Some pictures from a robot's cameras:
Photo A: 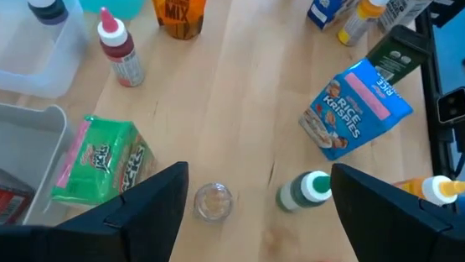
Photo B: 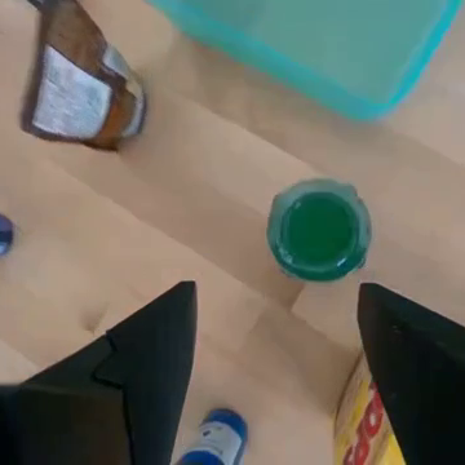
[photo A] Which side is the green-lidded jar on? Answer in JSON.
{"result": "right"}

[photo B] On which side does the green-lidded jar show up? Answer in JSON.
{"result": "right"}

